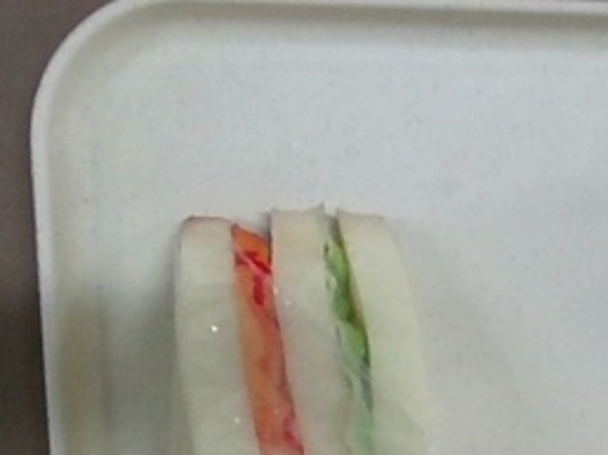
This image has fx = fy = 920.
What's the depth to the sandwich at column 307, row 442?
15.8 cm.
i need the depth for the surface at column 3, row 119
22.6 cm.
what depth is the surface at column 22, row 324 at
22.6 cm.
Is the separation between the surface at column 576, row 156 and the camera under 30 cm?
Yes.
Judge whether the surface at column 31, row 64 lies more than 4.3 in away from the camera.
Yes.
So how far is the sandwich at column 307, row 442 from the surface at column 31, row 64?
11.9 cm.
